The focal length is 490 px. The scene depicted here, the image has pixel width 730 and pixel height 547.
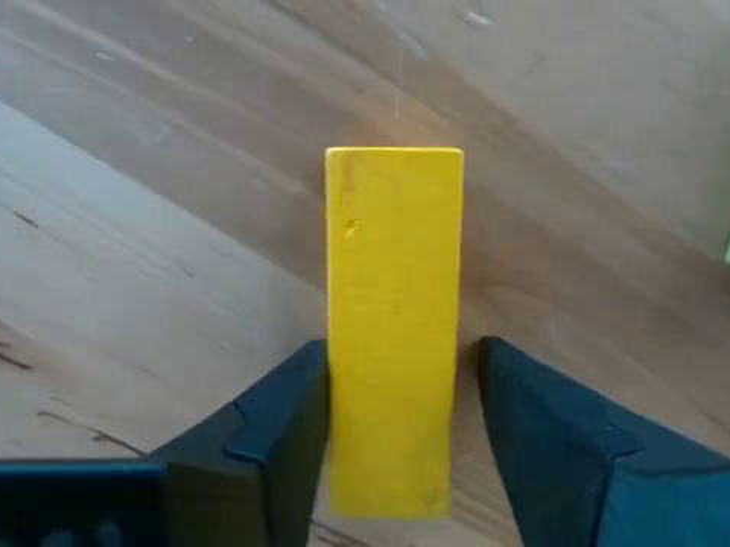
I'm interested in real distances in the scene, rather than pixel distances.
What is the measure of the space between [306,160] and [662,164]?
0.238 feet

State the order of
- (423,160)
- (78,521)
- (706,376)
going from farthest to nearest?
(706,376)
(423,160)
(78,521)

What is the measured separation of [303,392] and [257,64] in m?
0.065

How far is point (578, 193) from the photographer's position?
0.333 feet

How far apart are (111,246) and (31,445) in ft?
0.177

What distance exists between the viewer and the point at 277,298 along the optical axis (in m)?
0.108

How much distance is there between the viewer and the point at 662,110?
0.098m

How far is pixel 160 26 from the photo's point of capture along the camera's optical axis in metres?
0.097

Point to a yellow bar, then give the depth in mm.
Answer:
(393, 328), 92 mm

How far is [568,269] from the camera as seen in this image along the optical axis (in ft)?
0.344

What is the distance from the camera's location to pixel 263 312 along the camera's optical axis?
10.8 cm

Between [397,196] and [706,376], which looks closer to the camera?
[397,196]

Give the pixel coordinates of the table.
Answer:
(50, 260)

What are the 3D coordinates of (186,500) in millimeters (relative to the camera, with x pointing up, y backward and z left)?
(-18, -39, 14)

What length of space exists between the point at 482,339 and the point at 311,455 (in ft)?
0.144

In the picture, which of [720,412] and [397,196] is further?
[720,412]

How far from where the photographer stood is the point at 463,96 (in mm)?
98

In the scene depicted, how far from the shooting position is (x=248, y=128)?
3.96 inches

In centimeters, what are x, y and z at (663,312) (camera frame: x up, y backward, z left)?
(-0.8, -10.6, -6.5)
